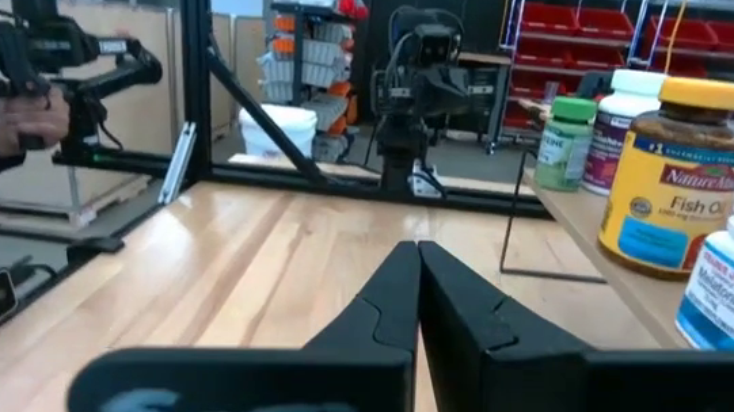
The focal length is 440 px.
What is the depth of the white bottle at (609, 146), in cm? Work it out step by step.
Real size ≈ 13.0 cm
Opposite edges: (589, 190), (645, 72)
Size in pixels = sqrt((645 - 589)^2 + (190 - 72)^2) = 131 px
Depth = focal length * real size / size in pixels = 440 * 13.0 / 131 = 43.7 cm
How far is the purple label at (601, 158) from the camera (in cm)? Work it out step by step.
Real size ≈ 7.4 cm
Opposite edges: (594, 184), (614, 115)
Size in pixels = sqrt((614 - 594)^2 + (184 - 115)^2) = 72 px
Depth = focal length * real size / size in pixels = 440 * 7.4 / 72 = 45.2 cm
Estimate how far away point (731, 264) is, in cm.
21.4
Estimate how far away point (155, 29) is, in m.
2.666
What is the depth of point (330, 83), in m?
2.708
